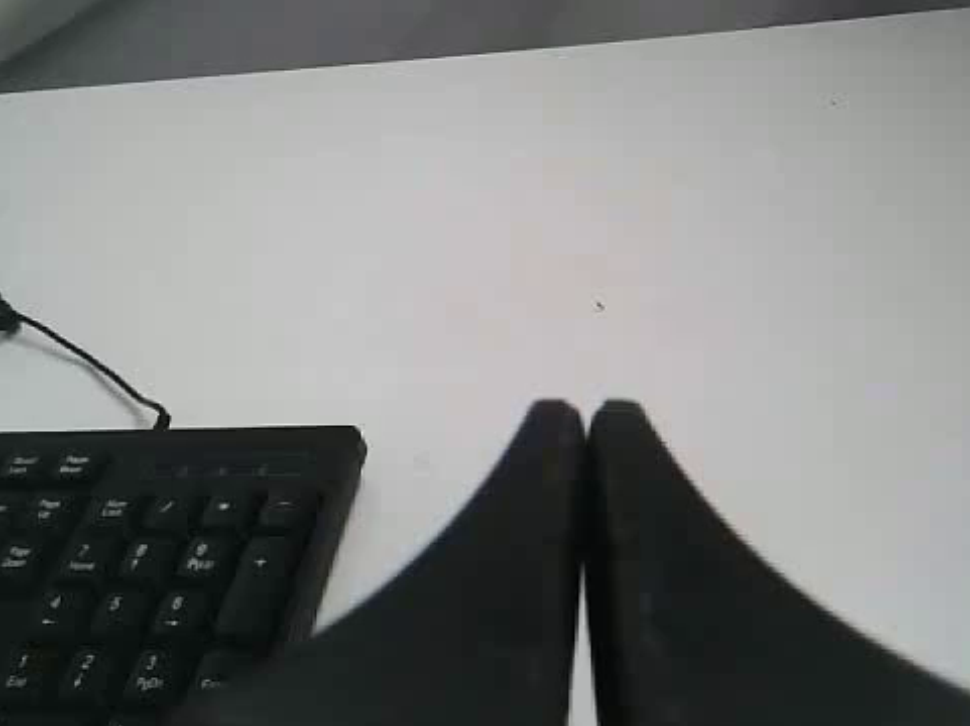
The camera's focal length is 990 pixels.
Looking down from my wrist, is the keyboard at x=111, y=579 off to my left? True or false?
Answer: True.
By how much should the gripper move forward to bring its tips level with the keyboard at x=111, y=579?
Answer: Roughly 15.5 centimetres.
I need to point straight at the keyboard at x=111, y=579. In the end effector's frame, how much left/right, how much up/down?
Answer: 14.2 centimetres to the left / 13.1 centimetres down.
